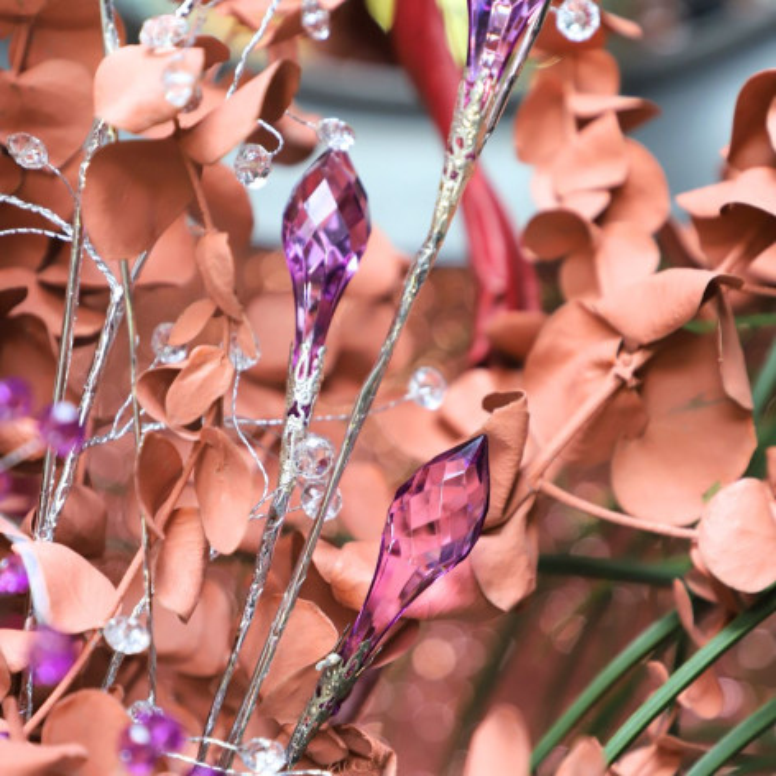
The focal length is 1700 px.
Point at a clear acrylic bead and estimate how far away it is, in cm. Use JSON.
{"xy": [163, 32], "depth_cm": 37.4}
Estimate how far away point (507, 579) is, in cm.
43.0
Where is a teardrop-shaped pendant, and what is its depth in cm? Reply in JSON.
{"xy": [324, 242], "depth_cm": 38.1}
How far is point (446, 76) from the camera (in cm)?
64.4
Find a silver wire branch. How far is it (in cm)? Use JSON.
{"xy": [372, 383], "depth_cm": 37.8}
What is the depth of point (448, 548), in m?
0.384
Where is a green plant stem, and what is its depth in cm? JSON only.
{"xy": [607, 683], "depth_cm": 48.0}
